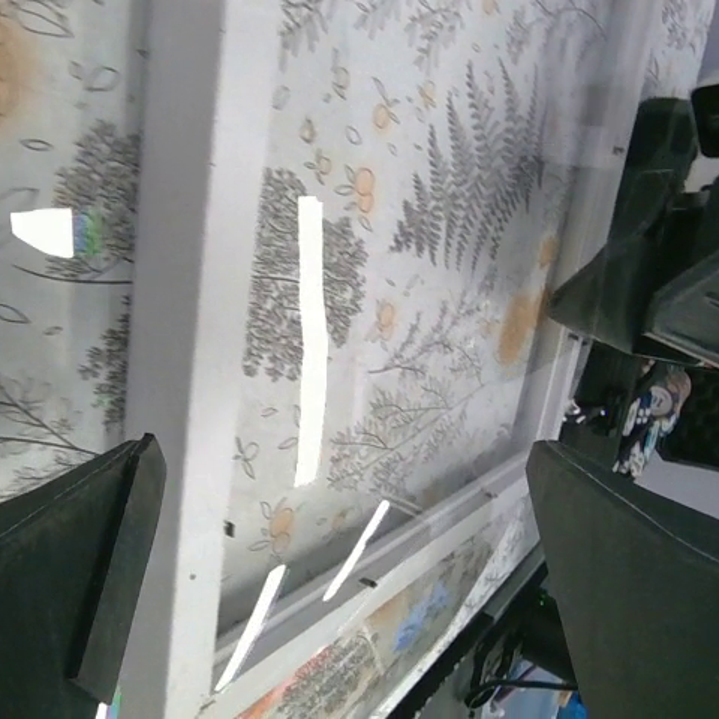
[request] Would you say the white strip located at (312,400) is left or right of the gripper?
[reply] left
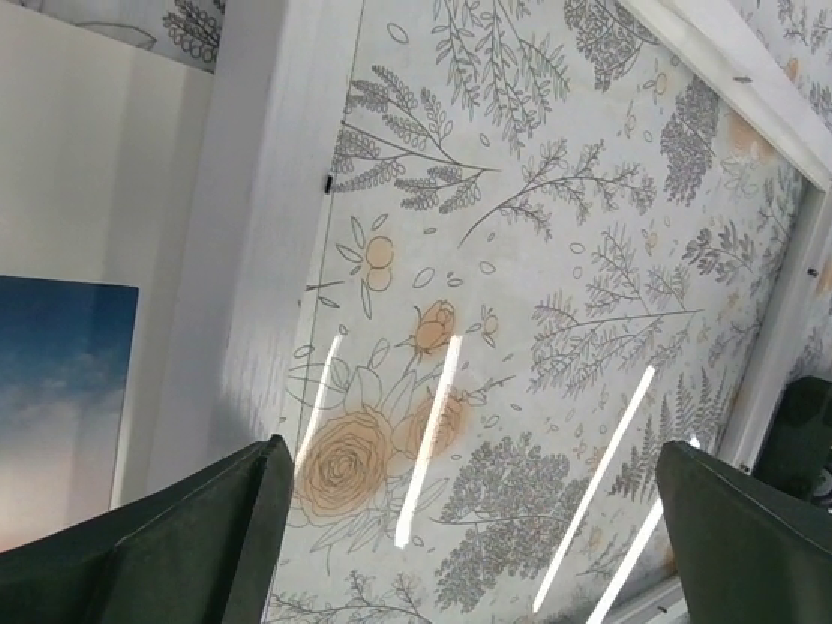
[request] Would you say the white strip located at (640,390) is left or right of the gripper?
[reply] right
